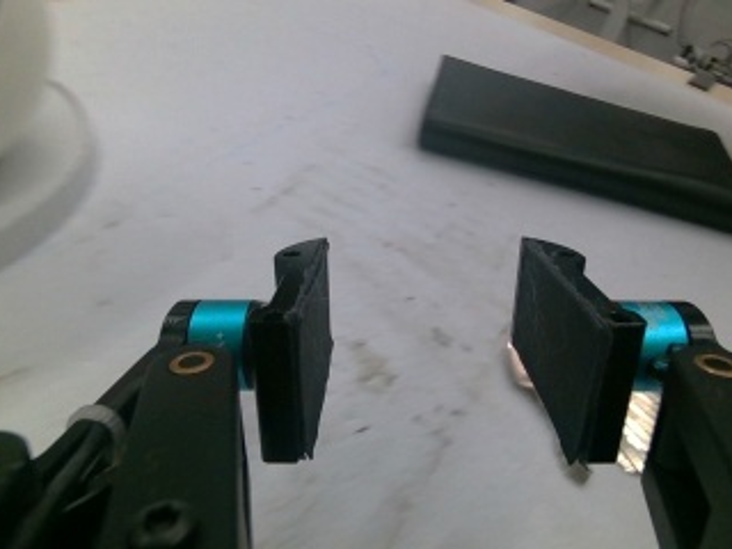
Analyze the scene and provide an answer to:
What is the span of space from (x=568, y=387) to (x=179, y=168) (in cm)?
20.3

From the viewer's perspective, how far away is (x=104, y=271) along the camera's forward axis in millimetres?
185

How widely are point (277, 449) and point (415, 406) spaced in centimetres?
8.8

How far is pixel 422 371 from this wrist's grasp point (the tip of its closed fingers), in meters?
0.067

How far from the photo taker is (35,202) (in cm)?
18.7

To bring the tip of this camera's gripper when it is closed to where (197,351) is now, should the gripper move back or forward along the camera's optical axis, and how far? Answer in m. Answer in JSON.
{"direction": "back", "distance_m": 0.040}

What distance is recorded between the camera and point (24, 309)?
0.552ft

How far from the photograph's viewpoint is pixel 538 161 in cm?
26.1

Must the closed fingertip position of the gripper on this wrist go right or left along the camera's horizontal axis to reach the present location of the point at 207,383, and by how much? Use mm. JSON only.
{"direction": "left", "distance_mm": 34}

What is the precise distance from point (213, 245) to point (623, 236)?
19.8cm

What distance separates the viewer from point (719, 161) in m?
0.284

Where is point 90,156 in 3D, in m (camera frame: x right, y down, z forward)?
(-0.120, -0.052, 0.219)

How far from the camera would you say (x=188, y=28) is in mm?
337

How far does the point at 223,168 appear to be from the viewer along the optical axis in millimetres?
238

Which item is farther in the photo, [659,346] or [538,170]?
[538,170]

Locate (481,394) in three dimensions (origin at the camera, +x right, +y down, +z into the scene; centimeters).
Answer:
(4.0, 4.2, 17.1)

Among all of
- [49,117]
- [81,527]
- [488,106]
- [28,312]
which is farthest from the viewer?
[488,106]

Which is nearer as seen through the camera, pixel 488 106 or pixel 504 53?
pixel 488 106

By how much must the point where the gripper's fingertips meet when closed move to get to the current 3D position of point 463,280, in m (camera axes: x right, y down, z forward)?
(0.028, -0.005, 0.095)

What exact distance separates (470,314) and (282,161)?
0.122 meters

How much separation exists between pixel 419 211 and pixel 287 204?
62mm

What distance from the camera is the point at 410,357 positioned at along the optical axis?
0.582ft

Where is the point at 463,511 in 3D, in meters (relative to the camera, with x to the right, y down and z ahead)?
(0.028, 0.069, 0.142)

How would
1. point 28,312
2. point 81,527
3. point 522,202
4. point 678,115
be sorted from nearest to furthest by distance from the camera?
1. point 81,527
2. point 28,312
3. point 522,202
4. point 678,115

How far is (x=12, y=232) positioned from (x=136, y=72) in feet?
0.484

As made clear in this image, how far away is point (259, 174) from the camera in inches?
9.37

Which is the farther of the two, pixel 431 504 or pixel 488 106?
pixel 488 106
